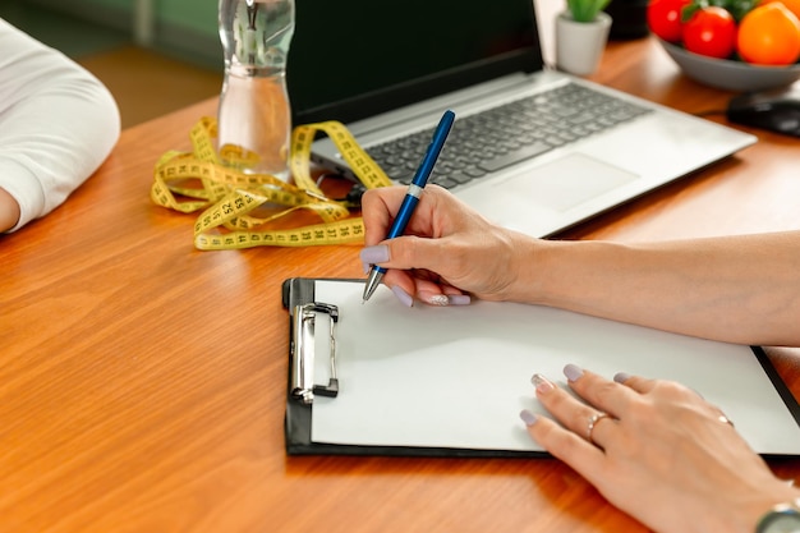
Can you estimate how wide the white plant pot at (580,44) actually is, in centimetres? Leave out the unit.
7.4

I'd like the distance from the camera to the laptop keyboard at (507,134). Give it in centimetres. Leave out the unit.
147.2

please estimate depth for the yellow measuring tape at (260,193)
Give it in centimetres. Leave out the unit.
132.6

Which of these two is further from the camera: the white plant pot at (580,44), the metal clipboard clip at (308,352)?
white plant pot

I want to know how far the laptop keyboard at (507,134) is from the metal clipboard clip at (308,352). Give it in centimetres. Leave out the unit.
44.1

